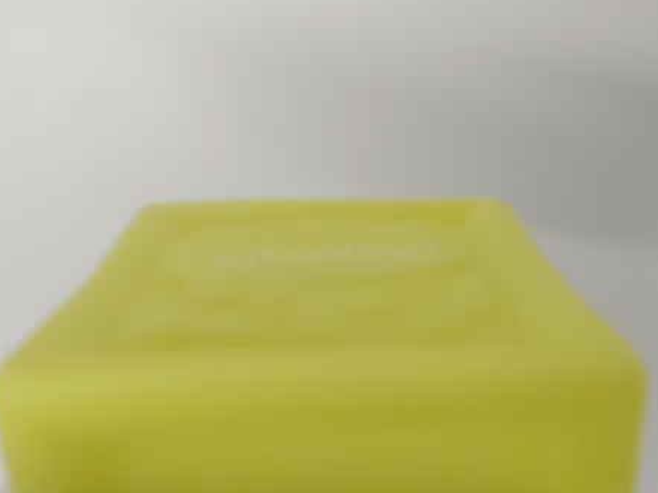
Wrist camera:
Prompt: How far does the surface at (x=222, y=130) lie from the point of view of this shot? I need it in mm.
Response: ~275 mm.

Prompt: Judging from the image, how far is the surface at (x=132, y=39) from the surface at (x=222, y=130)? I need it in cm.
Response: ~4.4 cm.

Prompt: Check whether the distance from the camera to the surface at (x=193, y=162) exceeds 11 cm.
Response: Yes.

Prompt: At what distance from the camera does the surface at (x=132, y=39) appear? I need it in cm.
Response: ~26.6 cm.

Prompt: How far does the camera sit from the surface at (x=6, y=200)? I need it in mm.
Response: ~286 mm.

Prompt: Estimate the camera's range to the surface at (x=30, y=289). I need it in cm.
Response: ~29.7 cm.

